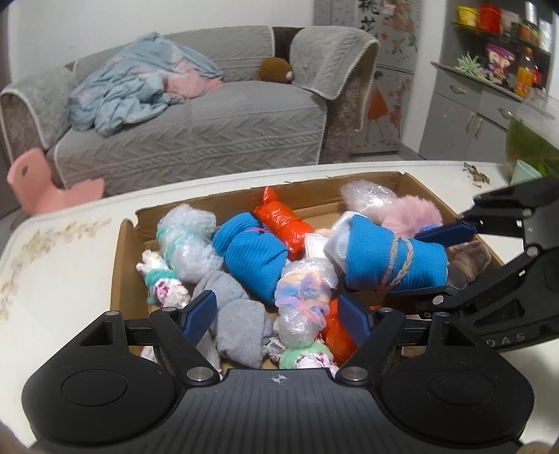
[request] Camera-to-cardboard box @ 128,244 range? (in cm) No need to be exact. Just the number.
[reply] 19
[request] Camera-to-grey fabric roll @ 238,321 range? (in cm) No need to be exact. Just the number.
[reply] 16
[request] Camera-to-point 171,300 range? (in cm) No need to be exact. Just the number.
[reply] 18
